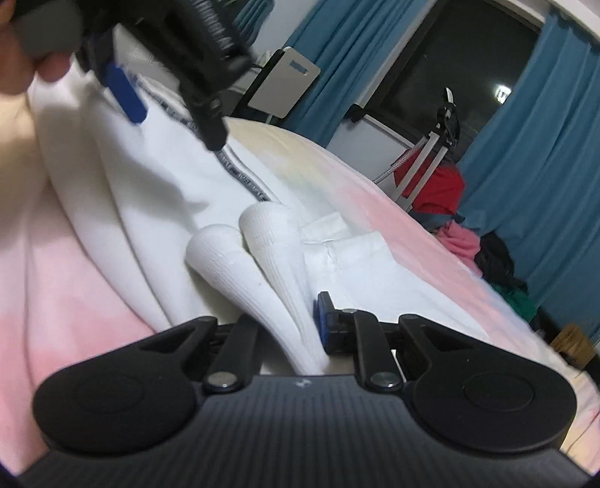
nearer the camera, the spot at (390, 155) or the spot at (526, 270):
The spot at (526, 270).
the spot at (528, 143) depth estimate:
1.18 meters.
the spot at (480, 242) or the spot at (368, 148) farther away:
The spot at (368, 148).
